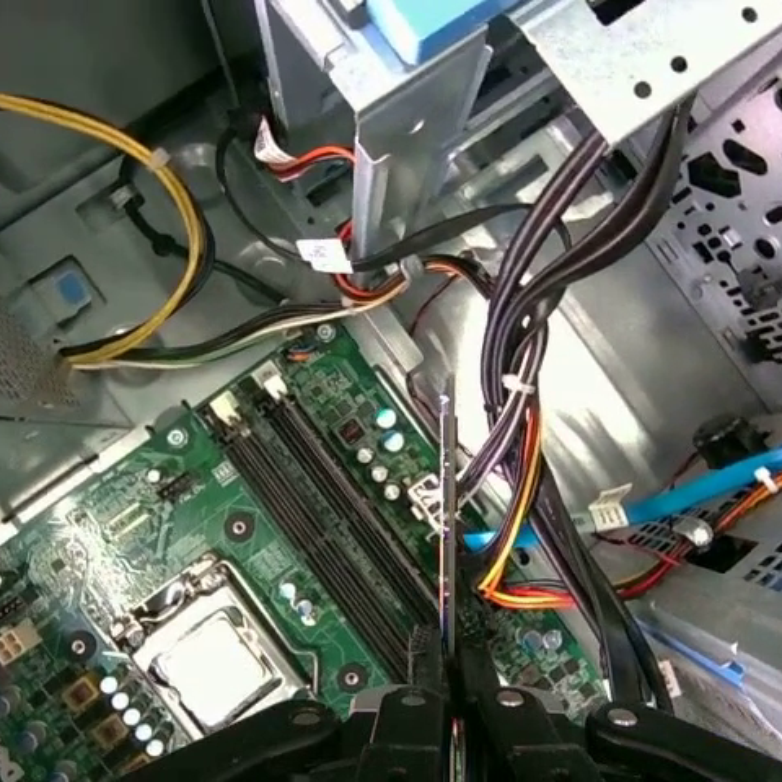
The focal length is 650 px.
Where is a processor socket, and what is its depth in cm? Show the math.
Location: (207, 647)
Opposite edges: (161, 696), (264, 618)
Size in pixels = √((264 - 161)² + (696 - 618)²) = 129 px
Physical size ≈ 4.8 cm
Distance from the camera = focal length · physical size / size in pixels = 650 · 4.8 / 129 = 24.2 cm
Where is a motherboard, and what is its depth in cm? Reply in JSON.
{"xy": [243, 569], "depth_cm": 25.5}
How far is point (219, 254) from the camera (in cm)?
27.4
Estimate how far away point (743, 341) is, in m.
0.30
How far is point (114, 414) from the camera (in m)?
0.25
